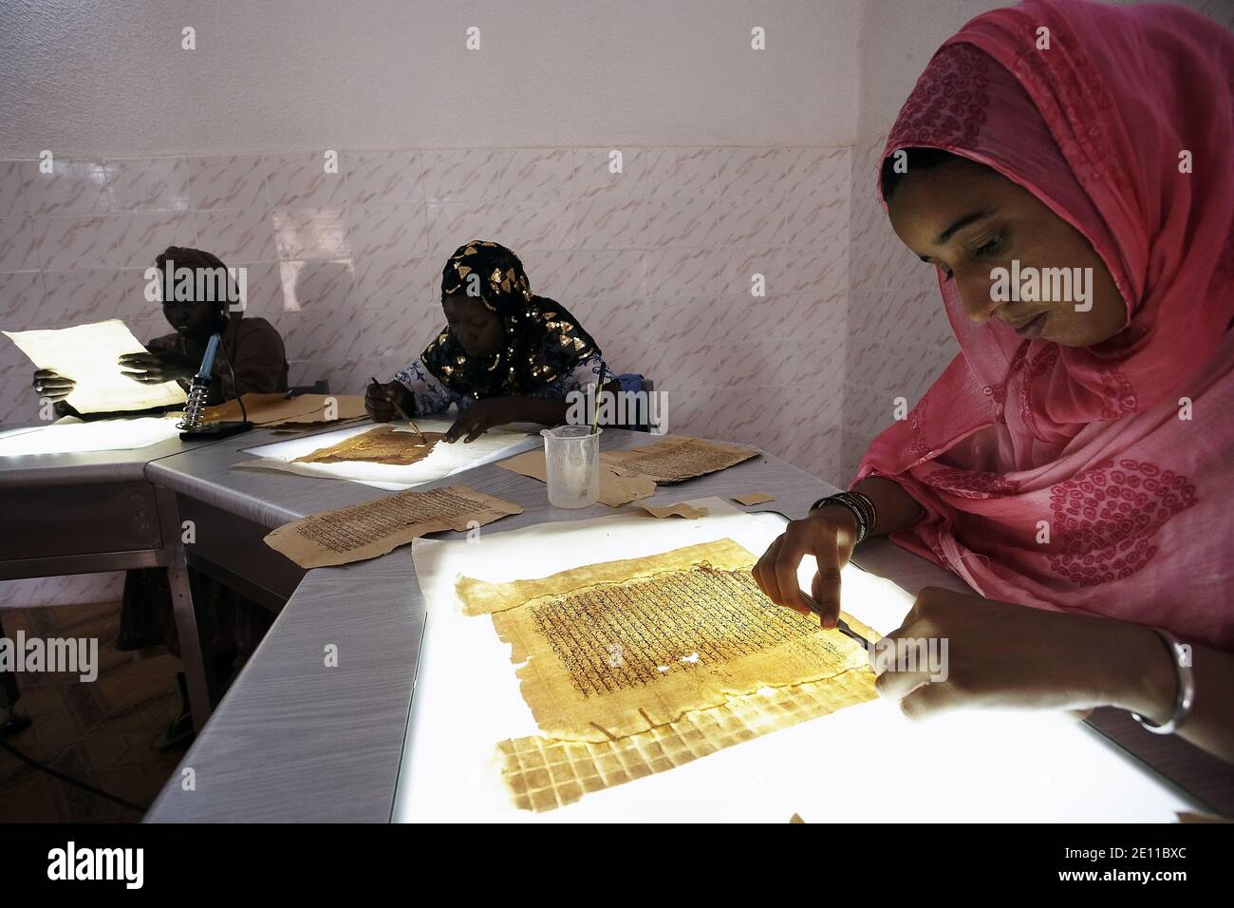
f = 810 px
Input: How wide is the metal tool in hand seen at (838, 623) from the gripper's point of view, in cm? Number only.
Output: 0.9
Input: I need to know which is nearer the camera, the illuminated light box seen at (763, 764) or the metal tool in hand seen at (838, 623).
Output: illuminated light box
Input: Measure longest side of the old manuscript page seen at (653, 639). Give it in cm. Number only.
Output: 27.4
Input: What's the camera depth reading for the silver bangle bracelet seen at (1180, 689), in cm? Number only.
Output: 41.9
